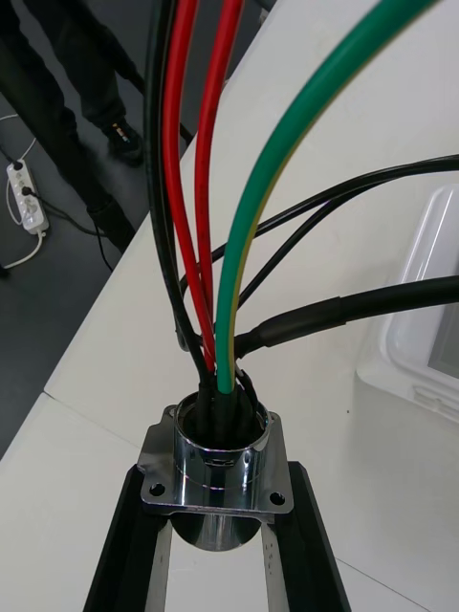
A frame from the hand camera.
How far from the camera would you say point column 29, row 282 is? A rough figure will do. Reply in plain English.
The distance between the lens and point column 29, row 282 is 122 centimetres.
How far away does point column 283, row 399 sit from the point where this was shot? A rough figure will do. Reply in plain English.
Along the camera's viewing axis, point column 283, row 399 is 33 centimetres out.
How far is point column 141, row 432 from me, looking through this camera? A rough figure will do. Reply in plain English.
The z-distance from the camera to point column 141, row 432 is 33 centimetres.
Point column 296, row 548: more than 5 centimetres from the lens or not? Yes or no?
yes
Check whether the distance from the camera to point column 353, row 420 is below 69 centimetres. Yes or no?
yes
